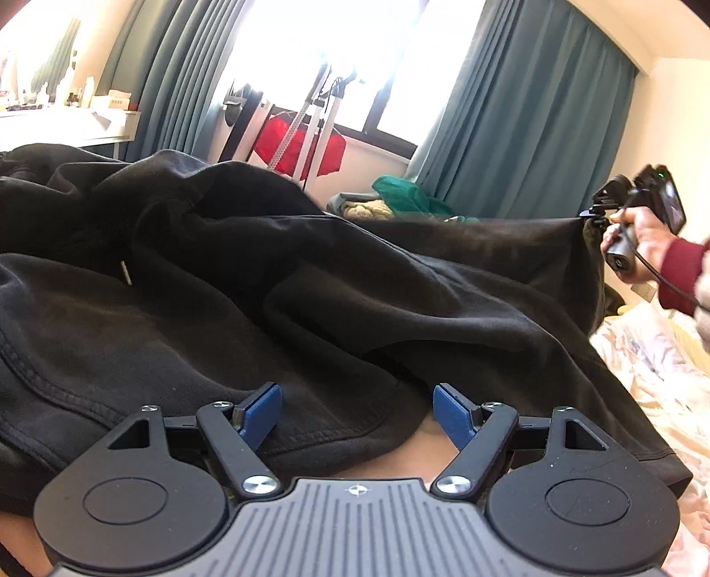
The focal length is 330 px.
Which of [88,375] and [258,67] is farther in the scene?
[258,67]

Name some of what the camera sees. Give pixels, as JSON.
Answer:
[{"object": "black hoodie", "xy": [311, 284]}, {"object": "white dresser", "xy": [67, 120]}]

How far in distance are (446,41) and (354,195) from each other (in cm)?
120.5

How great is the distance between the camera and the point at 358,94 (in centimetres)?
163.2

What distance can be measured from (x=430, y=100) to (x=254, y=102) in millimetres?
1274

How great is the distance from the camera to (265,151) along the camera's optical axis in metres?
1.228

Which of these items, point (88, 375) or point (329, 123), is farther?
point (329, 123)

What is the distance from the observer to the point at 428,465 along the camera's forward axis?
0.194m

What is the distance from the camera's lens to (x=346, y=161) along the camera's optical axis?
1.754 metres

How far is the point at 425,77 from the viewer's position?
5.230 feet

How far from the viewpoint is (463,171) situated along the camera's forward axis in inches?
64.07

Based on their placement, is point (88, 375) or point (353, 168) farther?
point (353, 168)

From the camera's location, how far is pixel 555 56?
1.355 metres

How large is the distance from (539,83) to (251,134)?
67.56 inches

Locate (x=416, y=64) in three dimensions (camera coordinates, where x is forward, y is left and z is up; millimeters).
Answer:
(1555, -345, 1452)

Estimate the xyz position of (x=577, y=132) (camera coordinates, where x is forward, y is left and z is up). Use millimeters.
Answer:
(1581, -1418, 1150)

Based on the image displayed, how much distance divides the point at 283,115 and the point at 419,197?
770 mm

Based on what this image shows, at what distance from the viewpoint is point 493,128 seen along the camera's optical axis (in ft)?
5.098
